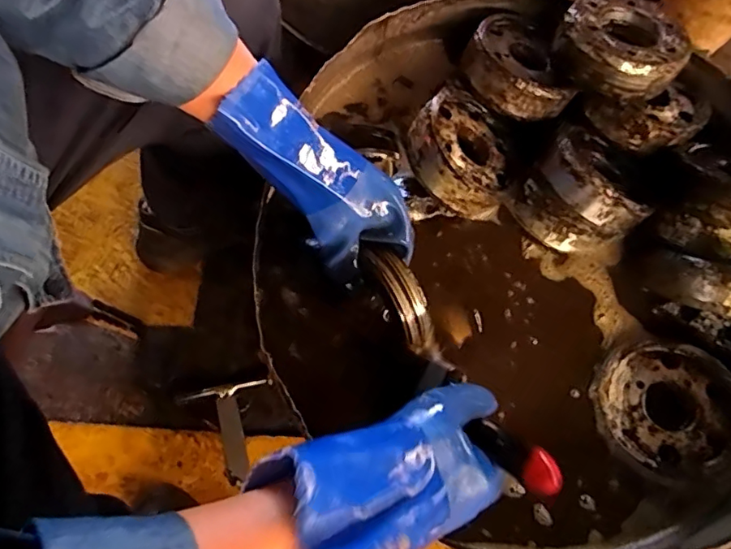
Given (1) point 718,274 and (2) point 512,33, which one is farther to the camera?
(2) point 512,33

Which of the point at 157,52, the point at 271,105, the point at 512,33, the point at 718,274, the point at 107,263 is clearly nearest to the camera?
the point at 157,52

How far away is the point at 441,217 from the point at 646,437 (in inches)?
10.80

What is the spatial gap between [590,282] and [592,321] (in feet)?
0.129

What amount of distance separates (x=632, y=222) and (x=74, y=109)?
0.509 metres

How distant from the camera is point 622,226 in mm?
524

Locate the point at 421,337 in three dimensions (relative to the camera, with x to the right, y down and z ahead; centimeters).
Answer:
(4.8, 5.5, 47.0)

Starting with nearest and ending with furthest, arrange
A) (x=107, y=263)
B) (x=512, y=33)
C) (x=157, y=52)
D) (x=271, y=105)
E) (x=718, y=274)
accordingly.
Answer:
(x=157, y=52), (x=271, y=105), (x=718, y=274), (x=512, y=33), (x=107, y=263)

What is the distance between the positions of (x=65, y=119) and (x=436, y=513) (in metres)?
0.410

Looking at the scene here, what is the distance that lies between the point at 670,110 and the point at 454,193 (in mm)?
241

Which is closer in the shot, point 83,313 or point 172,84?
point 172,84

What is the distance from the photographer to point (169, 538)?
0.821ft

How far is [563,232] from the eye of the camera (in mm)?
535

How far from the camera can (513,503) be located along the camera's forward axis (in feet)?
1.535

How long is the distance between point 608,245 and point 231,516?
17.26 inches

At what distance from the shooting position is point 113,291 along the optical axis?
75.4 cm

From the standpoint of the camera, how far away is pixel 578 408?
1.639 ft

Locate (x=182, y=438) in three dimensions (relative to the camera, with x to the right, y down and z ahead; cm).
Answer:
(-24.6, 22.1, 69.2)

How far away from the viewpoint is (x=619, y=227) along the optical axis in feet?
1.724

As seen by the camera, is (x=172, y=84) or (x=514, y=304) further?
(x=514, y=304)

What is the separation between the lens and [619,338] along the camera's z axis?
52.8 cm

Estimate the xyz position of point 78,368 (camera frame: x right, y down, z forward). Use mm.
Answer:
(-400, 131, 705)

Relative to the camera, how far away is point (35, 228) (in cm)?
28.2
